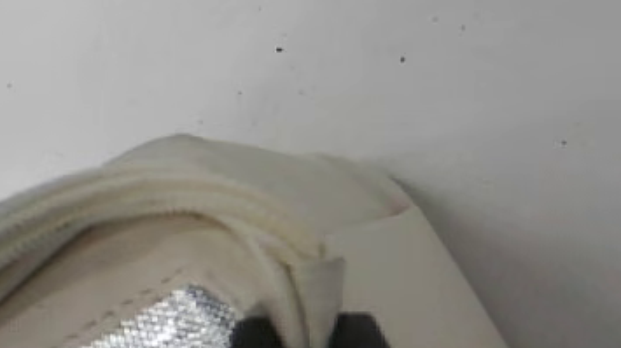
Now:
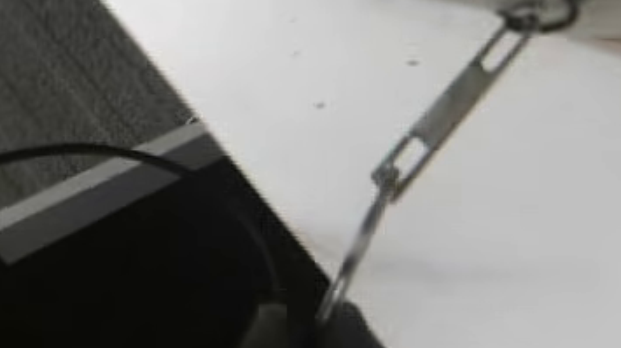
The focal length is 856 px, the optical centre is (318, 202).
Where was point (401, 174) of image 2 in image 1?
out of view
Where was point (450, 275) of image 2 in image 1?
out of view
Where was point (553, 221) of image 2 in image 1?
out of view
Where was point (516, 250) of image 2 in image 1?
out of view
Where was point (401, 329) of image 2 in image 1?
out of view
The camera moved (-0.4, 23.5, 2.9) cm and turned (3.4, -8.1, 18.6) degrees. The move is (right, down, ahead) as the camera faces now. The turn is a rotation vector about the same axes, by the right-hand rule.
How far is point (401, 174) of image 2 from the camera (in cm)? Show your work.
Match in image 1: out of view, so can't triangulate
Estimated depth ≈ 25.5 cm
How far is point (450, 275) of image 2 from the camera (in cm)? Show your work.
Match in image 1: out of view, so can't triangulate
Estimated depth ≈ 25.2 cm
